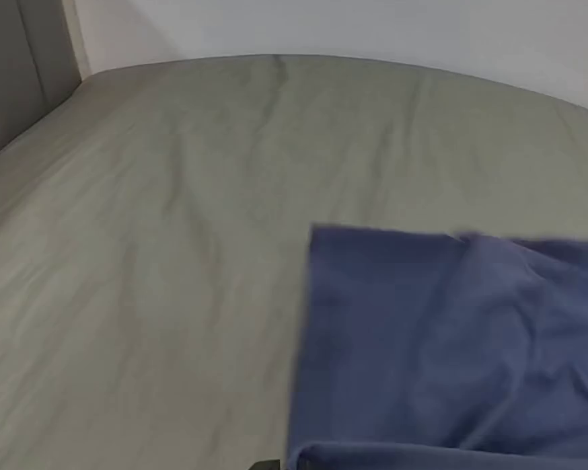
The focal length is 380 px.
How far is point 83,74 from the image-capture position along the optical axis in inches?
29.68

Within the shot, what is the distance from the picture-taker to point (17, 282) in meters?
0.275

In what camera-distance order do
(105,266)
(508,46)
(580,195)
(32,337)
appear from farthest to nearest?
1. (508,46)
2. (580,195)
3. (105,266)
4. (32,337)

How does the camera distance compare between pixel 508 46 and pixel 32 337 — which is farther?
pixel 508 46

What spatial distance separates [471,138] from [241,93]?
33.2cm

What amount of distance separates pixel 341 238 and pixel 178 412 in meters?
0.172

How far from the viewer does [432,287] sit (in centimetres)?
24.8

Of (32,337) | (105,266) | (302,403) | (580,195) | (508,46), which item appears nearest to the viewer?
(302,403)

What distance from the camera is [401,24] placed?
0.679m

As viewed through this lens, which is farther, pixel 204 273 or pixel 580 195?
pixel 580 195

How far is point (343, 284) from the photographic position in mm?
258

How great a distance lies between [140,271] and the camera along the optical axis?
27.9 centimetres

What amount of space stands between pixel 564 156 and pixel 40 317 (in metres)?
0.640

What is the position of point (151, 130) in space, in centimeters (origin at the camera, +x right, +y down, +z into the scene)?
(-18.3, -14.3, 47.4)

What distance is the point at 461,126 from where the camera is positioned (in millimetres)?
490

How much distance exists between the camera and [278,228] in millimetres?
314

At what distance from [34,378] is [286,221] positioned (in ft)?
0.748

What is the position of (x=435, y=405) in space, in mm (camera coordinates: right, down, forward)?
(79, 91, 185)

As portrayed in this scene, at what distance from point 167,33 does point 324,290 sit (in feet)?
2.398

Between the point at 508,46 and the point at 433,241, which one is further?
the point at 508,46

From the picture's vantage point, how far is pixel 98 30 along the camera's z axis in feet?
2.375

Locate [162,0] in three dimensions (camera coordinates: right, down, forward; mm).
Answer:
(-263, -501, 686)

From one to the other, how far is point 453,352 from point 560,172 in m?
0.361
